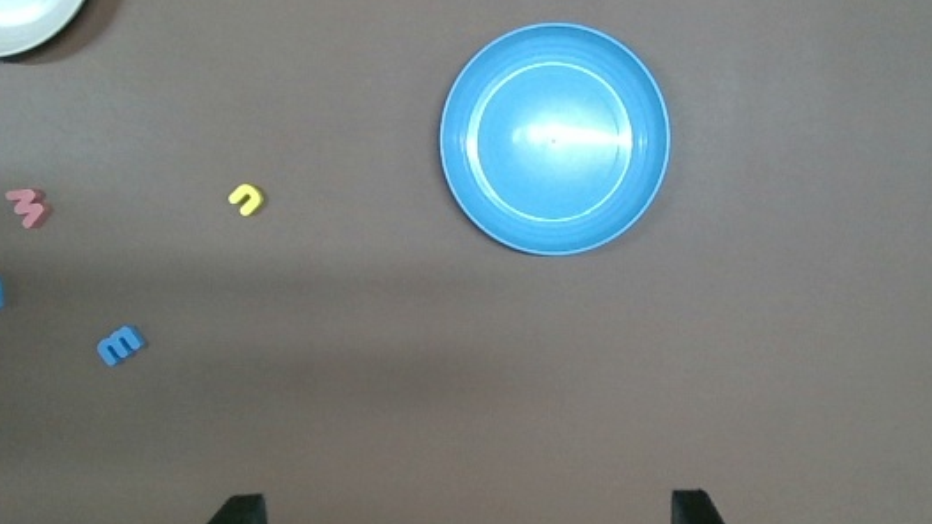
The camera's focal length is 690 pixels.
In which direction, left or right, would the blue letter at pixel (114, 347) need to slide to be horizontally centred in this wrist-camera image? Right
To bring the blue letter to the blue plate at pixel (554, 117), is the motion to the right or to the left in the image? Right
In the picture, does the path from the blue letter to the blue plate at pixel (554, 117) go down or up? Up
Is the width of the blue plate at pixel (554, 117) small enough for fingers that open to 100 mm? No
